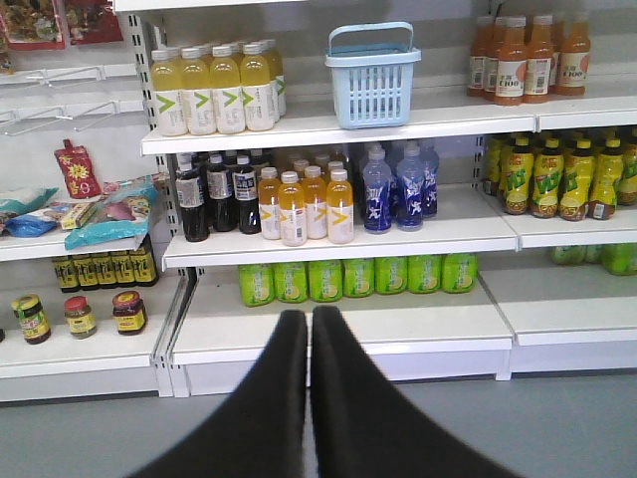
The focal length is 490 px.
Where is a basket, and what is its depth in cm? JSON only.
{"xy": [370, 75], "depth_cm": 102.6}
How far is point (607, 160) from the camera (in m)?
1.21
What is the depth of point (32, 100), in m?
1.39
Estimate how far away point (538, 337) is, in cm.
127.7
